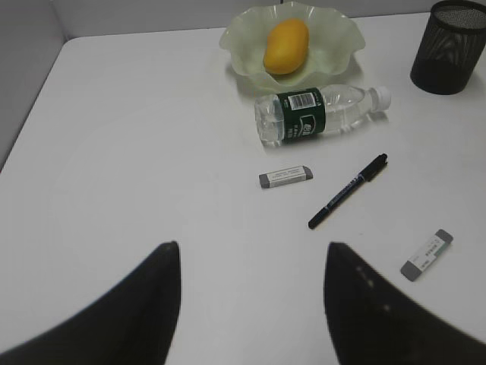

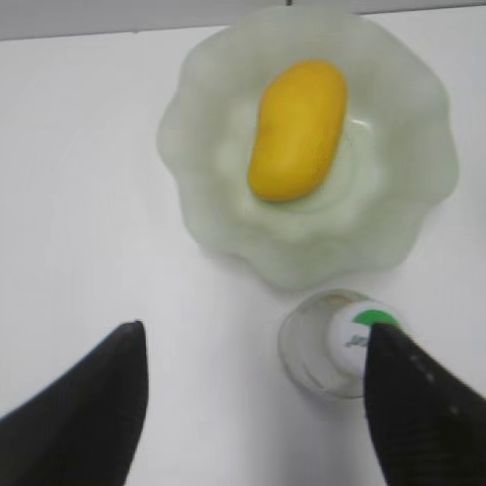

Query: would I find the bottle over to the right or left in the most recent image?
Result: Right
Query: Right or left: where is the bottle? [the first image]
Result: Right
